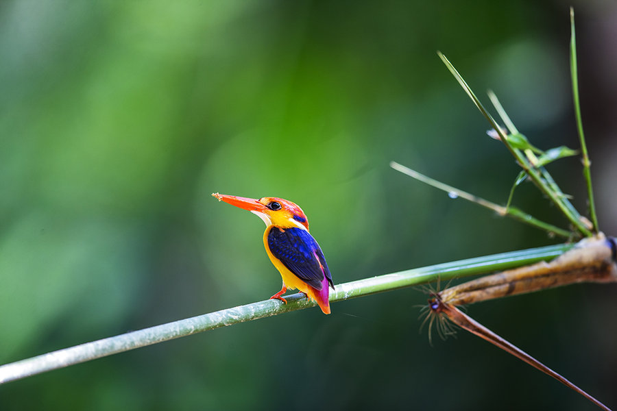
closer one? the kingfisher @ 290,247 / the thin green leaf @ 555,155 the kingfisher
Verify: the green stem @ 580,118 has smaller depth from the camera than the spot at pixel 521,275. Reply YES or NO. NO
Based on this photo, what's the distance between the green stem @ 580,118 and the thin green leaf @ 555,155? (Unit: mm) 54mm
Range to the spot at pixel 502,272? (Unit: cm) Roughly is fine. 52cm
